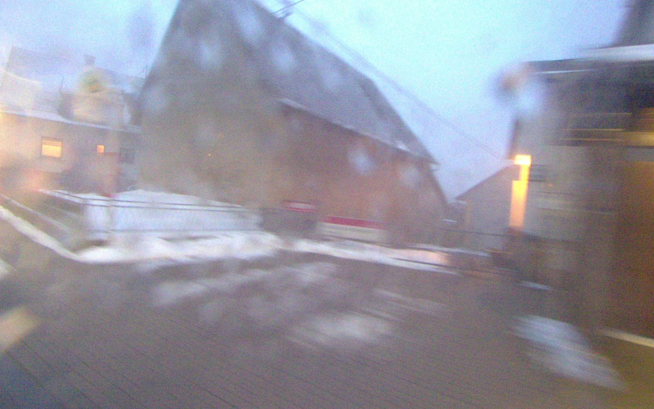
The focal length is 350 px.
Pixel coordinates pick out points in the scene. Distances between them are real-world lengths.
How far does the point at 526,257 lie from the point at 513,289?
104 centimetres

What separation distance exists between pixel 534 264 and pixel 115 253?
8.33 meters

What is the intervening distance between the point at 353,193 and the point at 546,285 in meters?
4.80

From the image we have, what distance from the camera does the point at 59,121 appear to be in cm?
2302

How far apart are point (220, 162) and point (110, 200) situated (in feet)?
20.8

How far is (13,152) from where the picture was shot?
22.2 meters

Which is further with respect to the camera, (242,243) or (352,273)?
(352,273)

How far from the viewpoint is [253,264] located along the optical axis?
24.2 ft

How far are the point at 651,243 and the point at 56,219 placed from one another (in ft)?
32.8

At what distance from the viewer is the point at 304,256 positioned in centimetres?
901

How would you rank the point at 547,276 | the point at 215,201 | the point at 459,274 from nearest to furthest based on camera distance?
1. the point at 547,276
2. the point at 459,274
3. the point at 215,201

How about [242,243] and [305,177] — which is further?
[305,177]

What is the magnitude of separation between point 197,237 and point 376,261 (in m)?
4.29

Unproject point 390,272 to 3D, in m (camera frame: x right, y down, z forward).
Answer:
(1.55, 1.61, 8.58)

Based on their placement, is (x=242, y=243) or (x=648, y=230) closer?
(x=648, y=230)

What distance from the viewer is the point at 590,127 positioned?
3.13 m

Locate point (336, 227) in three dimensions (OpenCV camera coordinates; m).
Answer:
(0.25, 0.59, 9.35)

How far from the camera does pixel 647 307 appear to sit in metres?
4.37

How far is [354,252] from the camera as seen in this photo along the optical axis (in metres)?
9.10

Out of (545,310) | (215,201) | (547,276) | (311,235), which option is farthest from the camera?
(215,201)

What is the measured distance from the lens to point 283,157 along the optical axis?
1119 centimetres

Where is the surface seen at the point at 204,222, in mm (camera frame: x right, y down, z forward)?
(-3181, 441, 9231)

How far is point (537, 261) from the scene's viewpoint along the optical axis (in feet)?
25.2
